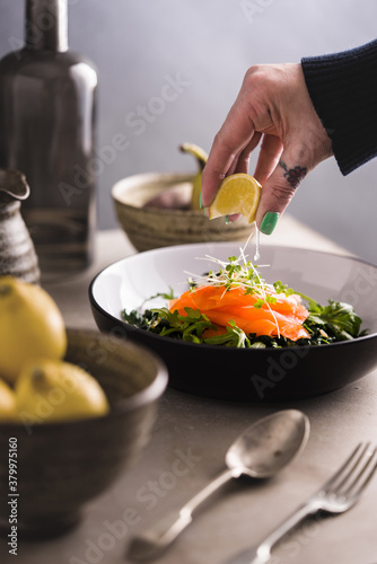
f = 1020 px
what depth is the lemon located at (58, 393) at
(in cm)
62.2
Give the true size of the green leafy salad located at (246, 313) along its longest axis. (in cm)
20.4
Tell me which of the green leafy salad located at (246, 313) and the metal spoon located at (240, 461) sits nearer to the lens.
metal spoon
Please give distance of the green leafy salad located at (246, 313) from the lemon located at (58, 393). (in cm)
28.4
